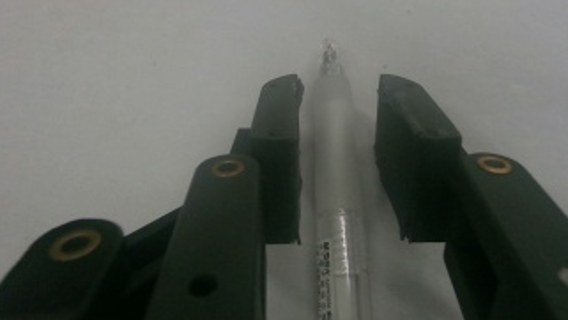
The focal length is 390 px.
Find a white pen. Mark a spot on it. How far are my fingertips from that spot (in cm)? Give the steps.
Where the fingertips would meet: pixel (341, 133), depth ≈ 11.2 cm
White pen: pixel (340, 246), depth ≈ 9.0 cm
Ahead = object depth - fingertip depth = 9.0 - 11.2 = -2.2 cm
Right of the fingertips ≈ -0.2 cm
Down from the fingertips ≈ 2.5 cm
Total distance = √(ahead² + right² + down²) = √((-2.2)² + (-0.2)² + 2.5²) = 3.3 cm
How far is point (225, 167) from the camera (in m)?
0.071
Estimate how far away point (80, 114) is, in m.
0.115
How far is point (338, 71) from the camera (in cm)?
12.1
